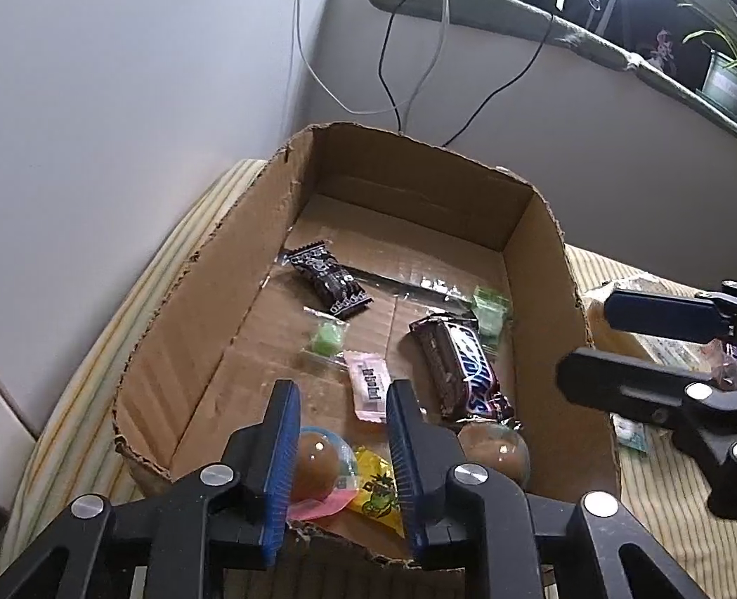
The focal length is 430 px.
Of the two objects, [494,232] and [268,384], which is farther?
[494,232]

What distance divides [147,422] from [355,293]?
14.3cm

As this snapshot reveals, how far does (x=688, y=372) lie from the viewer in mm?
102

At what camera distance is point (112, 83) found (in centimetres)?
15.0

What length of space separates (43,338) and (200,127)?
0.185 metres

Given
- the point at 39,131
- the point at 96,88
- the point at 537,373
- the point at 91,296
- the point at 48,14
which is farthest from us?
the point at 537,373

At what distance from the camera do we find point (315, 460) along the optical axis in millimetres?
158

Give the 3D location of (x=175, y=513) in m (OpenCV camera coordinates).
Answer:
(-0.034, 0.039, 0.066)

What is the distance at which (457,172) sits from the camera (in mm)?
299

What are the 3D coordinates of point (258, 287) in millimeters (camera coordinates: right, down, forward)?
(-61, -7, 234)

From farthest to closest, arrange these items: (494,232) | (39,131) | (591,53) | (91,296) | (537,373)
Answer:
1. (591,53)
2. (494,232)
3. (537,373)
4. (91,296)
5. (39,131)

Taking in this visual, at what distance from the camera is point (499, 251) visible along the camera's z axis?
0.326 metres

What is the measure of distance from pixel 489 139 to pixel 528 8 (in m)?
0.226

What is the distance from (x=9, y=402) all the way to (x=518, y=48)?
690mm

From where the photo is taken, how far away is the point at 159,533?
0.061 metres

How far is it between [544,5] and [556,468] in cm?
162.6

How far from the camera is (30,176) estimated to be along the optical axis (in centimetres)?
11.8

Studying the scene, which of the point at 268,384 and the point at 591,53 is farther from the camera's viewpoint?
the point at 591,53

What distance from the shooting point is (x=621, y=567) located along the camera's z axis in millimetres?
52

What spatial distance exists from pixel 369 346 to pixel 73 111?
183mm

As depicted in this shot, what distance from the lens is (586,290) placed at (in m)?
0.327

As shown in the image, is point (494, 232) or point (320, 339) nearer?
point (320, 339)

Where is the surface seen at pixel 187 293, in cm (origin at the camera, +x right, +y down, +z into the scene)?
(-6.8, -0.2, 15.4)
